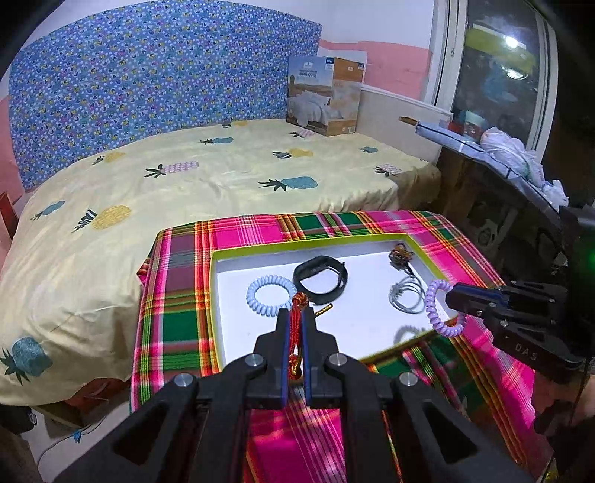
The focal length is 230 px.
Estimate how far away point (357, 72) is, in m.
1.03
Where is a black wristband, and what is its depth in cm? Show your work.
Pixel: (308, 269)
Opposite edges: (311, 259), (332, 301)
Span in the image = sqrt((332 - 311)^2 + (301 - 259)^2) = 47 px
Real span ≈ 5.5 cm
Distance from the camera = focal length * real span / span in the image = 230 * 5.5 / 47 = 26.9 cm
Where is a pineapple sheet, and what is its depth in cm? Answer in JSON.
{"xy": [106, 235], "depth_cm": 37.8}
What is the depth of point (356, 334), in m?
0.22
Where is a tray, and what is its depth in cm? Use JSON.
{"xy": [366, 326], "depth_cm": 22.9}
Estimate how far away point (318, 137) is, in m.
1.20
